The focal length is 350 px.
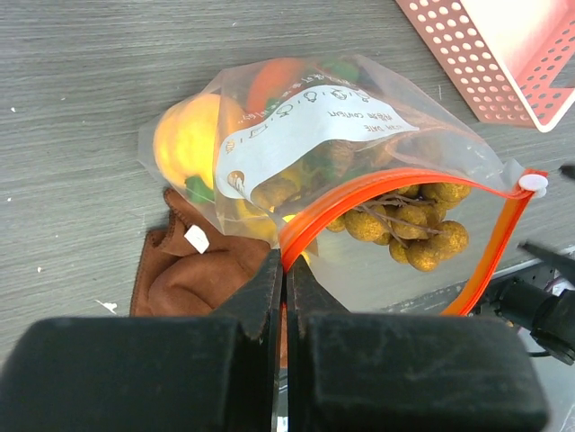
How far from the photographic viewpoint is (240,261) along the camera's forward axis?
0.352 meters

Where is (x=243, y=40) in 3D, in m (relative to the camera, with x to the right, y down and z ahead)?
(-0.042, -0.164, 0.325)

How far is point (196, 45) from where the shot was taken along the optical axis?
312 millimetres

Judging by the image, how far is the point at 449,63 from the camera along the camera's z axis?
0.389 metres

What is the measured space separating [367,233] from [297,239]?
112 millimetres

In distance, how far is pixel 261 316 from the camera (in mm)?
81

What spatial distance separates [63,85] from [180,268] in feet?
0.595

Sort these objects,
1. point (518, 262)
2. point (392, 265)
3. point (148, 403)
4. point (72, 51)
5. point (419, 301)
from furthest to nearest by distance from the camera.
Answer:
point (518, 262) > point (419, 301) > point (392, 265) > point (72, 51) > point (148, 403)

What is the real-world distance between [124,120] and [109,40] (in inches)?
2.50

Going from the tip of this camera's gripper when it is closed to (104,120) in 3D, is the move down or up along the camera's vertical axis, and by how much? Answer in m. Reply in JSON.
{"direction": "up", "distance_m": 0.101}

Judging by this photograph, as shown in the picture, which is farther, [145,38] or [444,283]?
[444,283]

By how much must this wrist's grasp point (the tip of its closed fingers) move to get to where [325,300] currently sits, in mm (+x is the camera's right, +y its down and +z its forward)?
(12, 5, -57)

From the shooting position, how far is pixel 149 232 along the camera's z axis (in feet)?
1.076

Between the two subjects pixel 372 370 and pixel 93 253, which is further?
pixel 93 253

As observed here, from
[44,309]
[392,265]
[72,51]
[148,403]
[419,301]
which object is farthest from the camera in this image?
[419,301]

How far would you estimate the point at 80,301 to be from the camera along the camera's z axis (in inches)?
12.94

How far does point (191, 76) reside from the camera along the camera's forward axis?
1.040 ft

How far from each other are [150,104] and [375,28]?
244mm

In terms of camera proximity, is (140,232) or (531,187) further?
(140,232)

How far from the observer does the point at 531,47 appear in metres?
0.445

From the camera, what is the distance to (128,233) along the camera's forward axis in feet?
1.082

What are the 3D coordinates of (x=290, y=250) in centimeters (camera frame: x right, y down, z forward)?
(0.1, 1.1, 11.9)

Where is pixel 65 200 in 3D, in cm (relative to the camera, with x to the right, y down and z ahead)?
(-19.4, -1.5, 30.4)

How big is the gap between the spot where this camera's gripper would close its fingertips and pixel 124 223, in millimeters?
232

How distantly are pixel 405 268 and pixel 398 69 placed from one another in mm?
246

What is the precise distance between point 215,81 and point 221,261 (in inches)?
6.52

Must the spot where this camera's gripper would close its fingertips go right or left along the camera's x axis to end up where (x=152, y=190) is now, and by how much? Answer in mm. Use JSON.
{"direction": "left", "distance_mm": 125}
